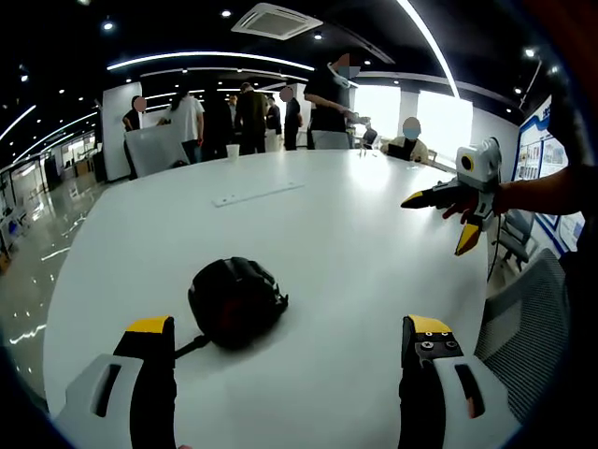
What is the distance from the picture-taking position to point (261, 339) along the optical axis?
192mm

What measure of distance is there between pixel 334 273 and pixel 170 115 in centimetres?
235.9

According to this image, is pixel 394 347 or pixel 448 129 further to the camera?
pixel 448 129

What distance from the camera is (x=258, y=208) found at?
472 mm

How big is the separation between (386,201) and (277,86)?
6.174 metres

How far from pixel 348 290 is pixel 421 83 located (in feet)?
19.681

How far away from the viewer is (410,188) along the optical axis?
72.4 cm

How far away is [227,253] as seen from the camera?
31.4 cm

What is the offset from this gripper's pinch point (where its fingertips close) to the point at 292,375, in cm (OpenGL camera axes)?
(-0.6, -9.0, -4.1)

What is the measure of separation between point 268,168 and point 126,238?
2.018 feet

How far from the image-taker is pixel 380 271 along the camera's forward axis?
0.293m

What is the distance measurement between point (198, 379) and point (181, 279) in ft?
0.519

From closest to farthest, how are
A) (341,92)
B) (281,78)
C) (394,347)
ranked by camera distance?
(394,347) < (341,92) < (281,78)

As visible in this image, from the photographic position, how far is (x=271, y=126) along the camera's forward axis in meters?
3.675

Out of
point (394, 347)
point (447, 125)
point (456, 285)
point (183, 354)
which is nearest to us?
point (183, 354)

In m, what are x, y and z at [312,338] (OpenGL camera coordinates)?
(0.019, -0.125, -0.197)

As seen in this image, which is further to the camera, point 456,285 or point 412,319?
point 456,285

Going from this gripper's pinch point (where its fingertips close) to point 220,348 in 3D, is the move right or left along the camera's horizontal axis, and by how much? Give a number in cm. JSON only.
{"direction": "left", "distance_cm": 8.4}

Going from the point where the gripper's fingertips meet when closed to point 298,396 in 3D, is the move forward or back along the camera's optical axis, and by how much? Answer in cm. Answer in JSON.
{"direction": "forward", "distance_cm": 2.2}

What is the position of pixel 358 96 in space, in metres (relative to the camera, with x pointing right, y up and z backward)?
(1.954, 4.048, -4.906)

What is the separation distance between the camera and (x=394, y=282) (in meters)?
0.272

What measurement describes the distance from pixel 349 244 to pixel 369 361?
22.1cm

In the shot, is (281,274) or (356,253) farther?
(356,253)

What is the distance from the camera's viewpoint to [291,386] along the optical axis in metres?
0.146

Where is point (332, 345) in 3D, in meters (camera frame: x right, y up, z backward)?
(0.041, -0.131, -0.188)

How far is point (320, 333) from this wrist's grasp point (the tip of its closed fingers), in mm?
110

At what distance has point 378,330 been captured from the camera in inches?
7.91
